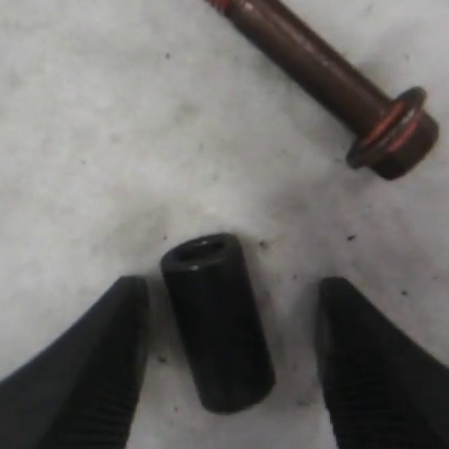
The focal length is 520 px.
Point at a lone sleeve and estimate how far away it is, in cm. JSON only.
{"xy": [218, 323], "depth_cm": 11.0}
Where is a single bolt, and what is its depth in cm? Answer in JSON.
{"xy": [322, 67], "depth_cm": 10.3}
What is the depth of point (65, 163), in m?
0.117
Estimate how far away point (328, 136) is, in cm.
11.5
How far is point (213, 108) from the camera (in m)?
0.114
